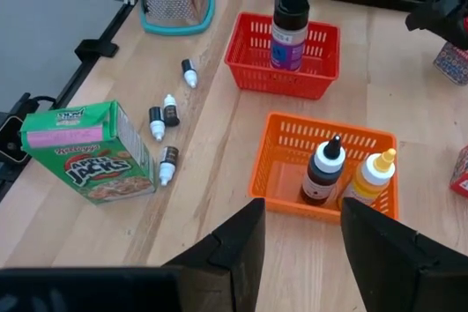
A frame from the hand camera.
The green cereal box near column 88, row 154 is to the right of the end effector, true? Answer yes or no.
Answer:
No
Tell me the distance between the camera and the dark spice can. A rough figure will do.
Answer:
Approx. 366 millimeters
Is the orange bin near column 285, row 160 less than 200 millimeters from the gripper's fingertips? Answer yes or no.
Answer:
No
